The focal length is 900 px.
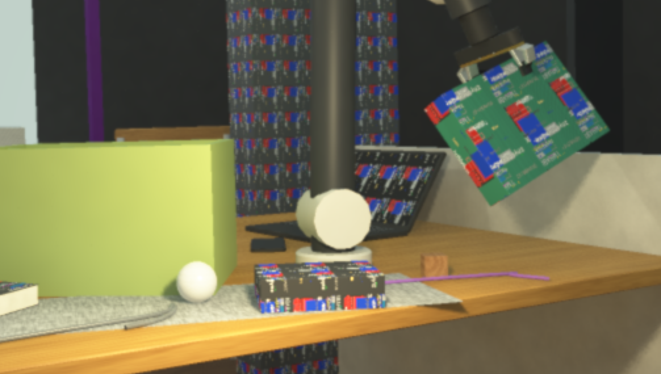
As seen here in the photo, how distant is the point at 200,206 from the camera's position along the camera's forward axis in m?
1.299

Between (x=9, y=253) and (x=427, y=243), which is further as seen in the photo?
(x=427, y=243)

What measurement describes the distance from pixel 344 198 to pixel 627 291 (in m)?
0.582

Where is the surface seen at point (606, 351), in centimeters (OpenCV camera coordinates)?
(50.8, 30.3, 172.0)

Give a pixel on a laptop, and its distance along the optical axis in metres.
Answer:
(384, 192), 2.021 metres

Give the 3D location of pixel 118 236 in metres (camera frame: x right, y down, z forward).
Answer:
(-0.310, 0.074, 1.306)

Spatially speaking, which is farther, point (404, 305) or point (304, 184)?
point (304, 184)

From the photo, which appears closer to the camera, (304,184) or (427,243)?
(427,243)

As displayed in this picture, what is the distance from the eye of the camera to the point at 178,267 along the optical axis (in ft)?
4.289

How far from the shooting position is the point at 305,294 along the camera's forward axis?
1194 millimetres

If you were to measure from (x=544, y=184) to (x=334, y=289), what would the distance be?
0.760 meters

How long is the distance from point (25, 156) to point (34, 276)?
0.178 meters

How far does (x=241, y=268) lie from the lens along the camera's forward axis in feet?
5.047

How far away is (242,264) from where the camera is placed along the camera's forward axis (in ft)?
5.178

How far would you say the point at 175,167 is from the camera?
1.295 meters

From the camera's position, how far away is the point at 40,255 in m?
1.311

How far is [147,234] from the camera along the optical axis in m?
1.304

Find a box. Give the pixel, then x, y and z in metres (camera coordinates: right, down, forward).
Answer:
(318, 286), at (-0.016, 0.132, 1.195)

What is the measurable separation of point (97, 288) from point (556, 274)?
0.704 meters
